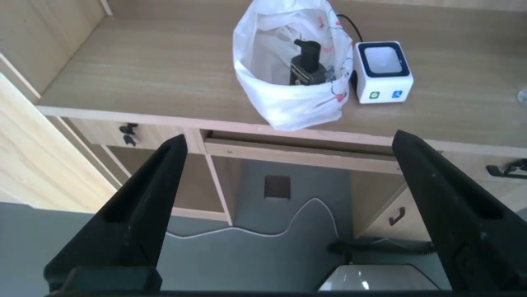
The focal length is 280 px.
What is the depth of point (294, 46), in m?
0.633
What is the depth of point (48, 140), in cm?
65.8
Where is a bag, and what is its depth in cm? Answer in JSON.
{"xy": [295, 107], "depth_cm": 44.3}
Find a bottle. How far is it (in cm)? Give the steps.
Pixel: (308, 70)
Opposite edges: (291, 62), (320, 63)
Size in pixels = √((320 − 291)² + (63 − 62)²) = 29 px
True size ≈ 4.9 cm
Distance from the camera = focal length × true size ÷ size in pixels = 280 × 4.9 ÷ 29 = 47.3 cm
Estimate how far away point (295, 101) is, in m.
0.433
